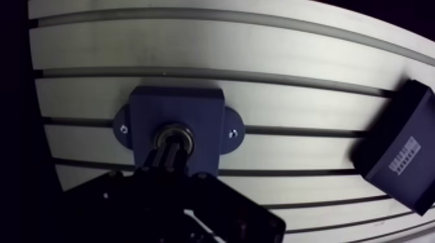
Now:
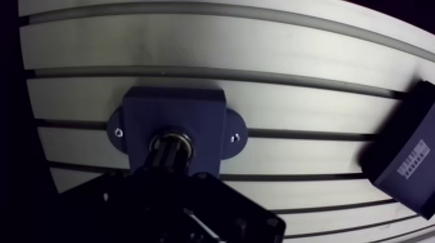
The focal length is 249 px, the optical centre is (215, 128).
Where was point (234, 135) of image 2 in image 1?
[232, 131]
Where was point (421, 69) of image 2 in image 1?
[409, 69]
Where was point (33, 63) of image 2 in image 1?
[41, 63]
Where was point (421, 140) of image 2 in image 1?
[411, 137]
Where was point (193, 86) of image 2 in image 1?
[194, 86]
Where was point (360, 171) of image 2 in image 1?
[352, 167]
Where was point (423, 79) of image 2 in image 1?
[411, 78]
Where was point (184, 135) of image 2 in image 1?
[186, 129]
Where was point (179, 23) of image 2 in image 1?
[181, 27]
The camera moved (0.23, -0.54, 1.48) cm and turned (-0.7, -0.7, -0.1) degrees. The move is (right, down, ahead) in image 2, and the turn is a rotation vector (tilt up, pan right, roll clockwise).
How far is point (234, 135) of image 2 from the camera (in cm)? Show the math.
In image 1: (232, 131)
Lens distortion: small
Corrected for the turn = (232, 131) rotated by (0.7, 0.7, 0.1) degrees = (235, 128)
Disparity in y = 128 - 135 = -7 px, too small to triangulate
Depth: about 20.6 cm
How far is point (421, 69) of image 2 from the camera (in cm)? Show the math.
In image 1: (409, 69)
Lens distortion: too large to triangulate
Depth: about 18.7 cm
